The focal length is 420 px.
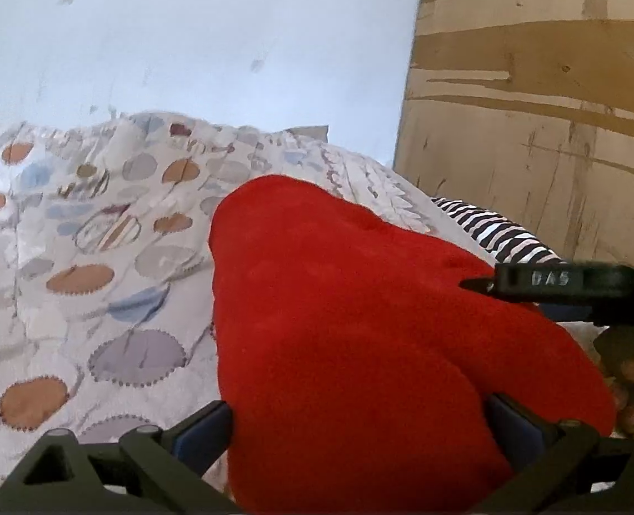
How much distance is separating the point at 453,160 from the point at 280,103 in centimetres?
67.8

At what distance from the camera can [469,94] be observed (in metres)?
1.194

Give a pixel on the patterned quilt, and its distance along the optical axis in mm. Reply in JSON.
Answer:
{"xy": [76, 254], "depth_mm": 367}

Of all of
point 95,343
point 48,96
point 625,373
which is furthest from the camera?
point 48,96

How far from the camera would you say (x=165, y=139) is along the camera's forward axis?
65.5 cm

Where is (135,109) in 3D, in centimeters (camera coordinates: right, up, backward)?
(-67.1, 55.5, -135.0)

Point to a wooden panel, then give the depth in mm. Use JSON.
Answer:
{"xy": [576, 87], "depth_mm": 787}

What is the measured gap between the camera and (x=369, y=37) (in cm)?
148.1

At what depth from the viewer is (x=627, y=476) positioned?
0.182 ft

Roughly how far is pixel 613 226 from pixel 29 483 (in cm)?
95.9

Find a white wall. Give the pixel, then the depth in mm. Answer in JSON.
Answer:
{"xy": [159, 15], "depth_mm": 1245}

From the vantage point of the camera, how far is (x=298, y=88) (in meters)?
1.494

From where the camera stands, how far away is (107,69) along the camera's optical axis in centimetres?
126.1

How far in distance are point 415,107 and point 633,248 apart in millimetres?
1052

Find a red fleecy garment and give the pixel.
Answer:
(354, 320)

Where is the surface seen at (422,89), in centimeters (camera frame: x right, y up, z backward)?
(38.8, 65.9, -146.3)

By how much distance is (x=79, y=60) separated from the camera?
3.971 feet

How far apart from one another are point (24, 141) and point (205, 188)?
0.347 metres

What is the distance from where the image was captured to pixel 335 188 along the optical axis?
657 mm

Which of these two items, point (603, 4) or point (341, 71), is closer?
point (603, 4)

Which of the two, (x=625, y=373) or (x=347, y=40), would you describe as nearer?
(x=625, y=373)
